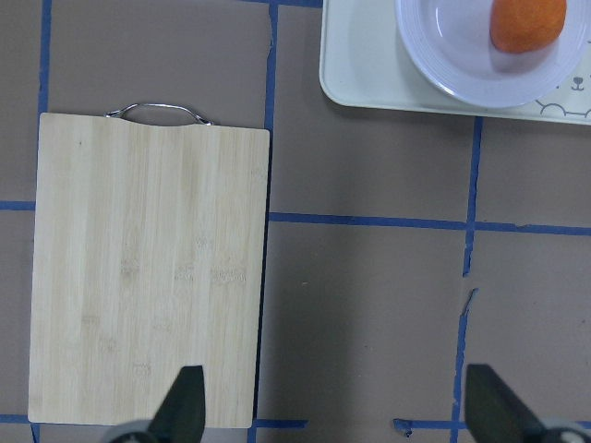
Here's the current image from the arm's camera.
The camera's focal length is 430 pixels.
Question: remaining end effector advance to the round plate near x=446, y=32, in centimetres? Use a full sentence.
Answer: The round plate near x=446, y=32 lies ahead of the gripper tips, along the gripper axis, by 35 cm.

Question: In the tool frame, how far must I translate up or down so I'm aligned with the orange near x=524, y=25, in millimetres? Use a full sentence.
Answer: The gripper's vertical error to the orange near x=524, y=25, expressed in its own frame, is 227 mm up.

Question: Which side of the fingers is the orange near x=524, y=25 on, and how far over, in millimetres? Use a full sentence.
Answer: For the fingers to line up with the orange near x=524, y=25, the hand should shift 215 mm to the right.

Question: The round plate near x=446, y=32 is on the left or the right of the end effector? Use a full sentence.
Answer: To center on the round plate near x=446, y=32, the arm must translate right.

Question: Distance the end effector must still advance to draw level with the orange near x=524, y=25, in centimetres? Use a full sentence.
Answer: Depth-wise, along the approach, the orange near x=524, y=25 lies in front of the fingers by 29 cm.

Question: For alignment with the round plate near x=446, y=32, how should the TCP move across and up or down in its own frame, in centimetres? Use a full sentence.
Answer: The sideways and vertical offset from the gripper's axis to the round plate near x=446, y=32 is 16 cm to the right and 24 cm up.

